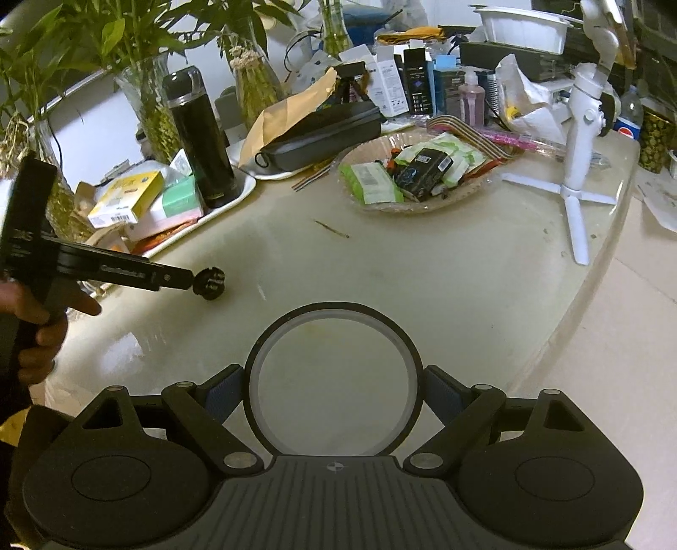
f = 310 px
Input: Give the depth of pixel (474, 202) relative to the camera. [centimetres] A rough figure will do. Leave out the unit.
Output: 38
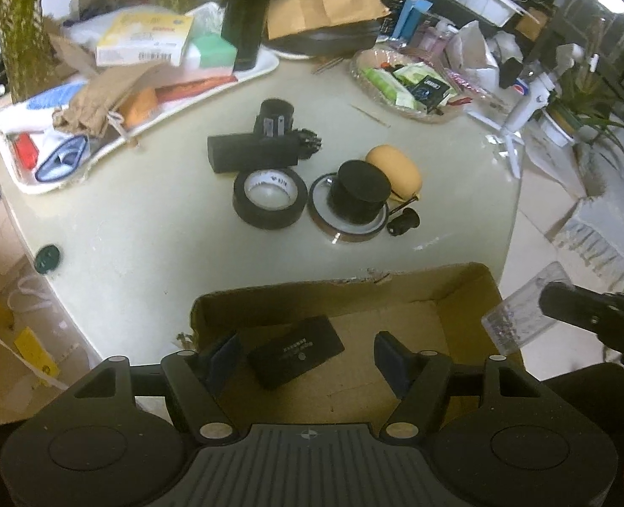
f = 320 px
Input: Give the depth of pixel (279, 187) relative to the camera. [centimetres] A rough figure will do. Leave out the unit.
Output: 33
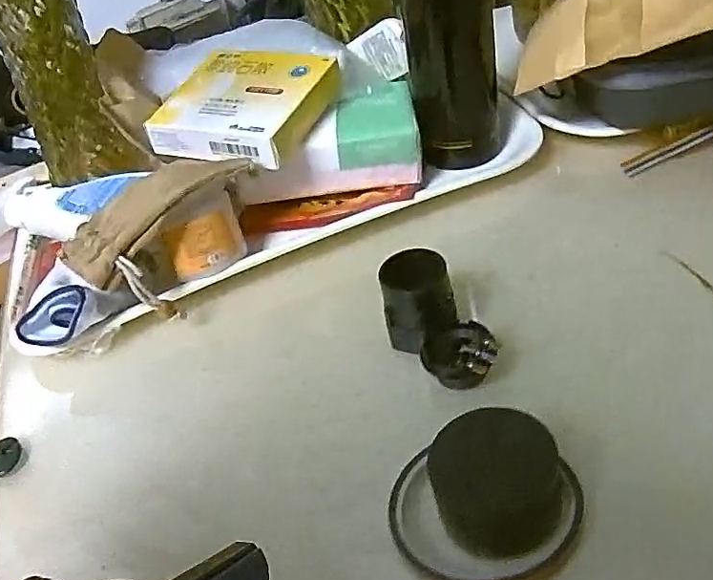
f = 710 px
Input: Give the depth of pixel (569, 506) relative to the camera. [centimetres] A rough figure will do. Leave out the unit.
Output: 30
